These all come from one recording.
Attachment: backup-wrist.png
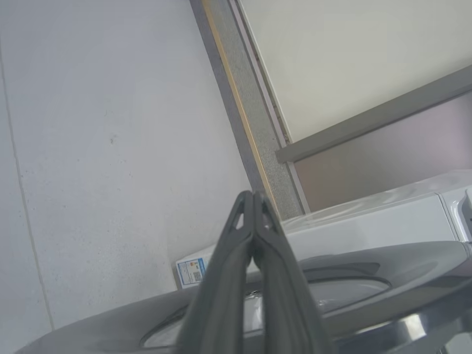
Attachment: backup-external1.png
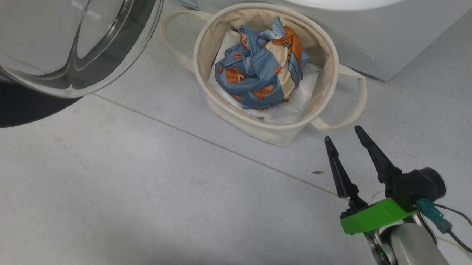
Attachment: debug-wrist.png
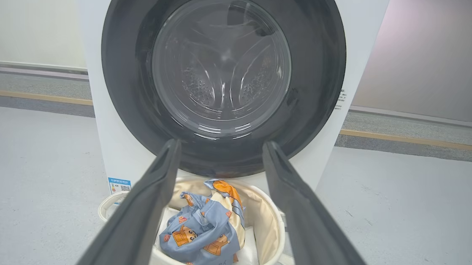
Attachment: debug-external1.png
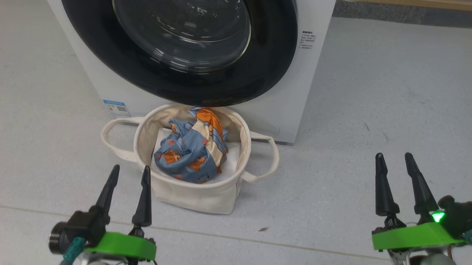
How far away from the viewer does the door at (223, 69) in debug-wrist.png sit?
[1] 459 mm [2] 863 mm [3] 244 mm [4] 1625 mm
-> [1]
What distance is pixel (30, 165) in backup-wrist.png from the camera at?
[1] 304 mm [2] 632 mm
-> [2]
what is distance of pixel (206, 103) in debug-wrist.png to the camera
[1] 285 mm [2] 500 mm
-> [2]
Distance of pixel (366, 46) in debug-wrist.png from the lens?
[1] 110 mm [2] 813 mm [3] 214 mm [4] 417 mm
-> [4]
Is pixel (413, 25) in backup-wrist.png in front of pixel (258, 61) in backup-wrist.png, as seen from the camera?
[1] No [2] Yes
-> [2]
